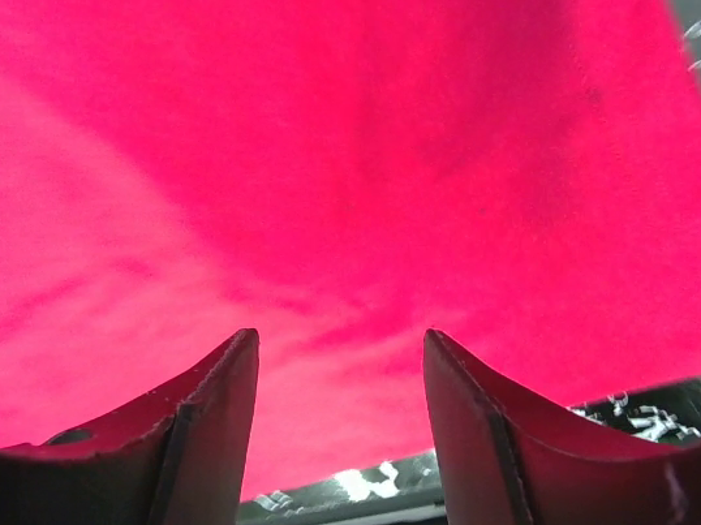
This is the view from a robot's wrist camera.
(1) Is it the case that the surface at [613, 218] is closer to the camera than the surface at [306, 276]? Return a boolean.
Solution: true
(2) Is it the case that the surface at [652, 287] is closer to the camera than the surface at [455, 480]? Return a boolean.
Solution: false
(3) Is it the case that the surface at [270, 164] is closer to the camera than the surface at [278, 395]? Return a boolean.
Solution: true
(4) What distance separates the surface at [523, 231] from the camera? No need to be exact. Reply in plain English.
Solution: Roughly 6 inches.
(5) How far do you reckon the surface at [278, 395] is from the surface at [270, 164]? No need to be exact. Reply in plain English.
Solution: About 4 inches apart.
(6) Measure the surface at [652, 287] to the surface at [306, 276], straight line. No need to be exact. Reply in plain English.
Solution: Best guess: 4 inches.
